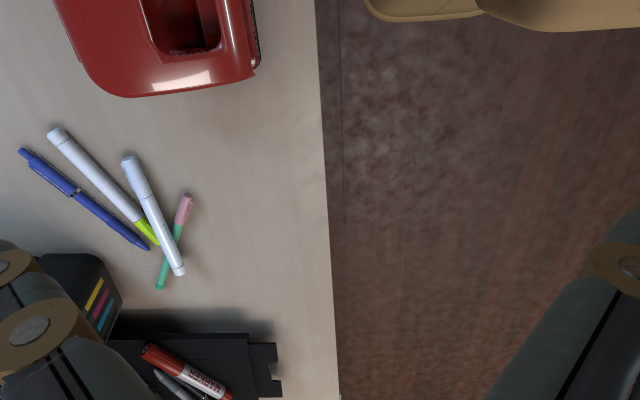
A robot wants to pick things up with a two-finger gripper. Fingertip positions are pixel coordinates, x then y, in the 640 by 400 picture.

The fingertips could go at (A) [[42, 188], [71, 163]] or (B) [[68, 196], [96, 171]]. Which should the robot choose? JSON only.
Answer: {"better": "A", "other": "blocked"}

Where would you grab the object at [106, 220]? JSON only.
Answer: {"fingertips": [[81, 210], [103, 194]]}

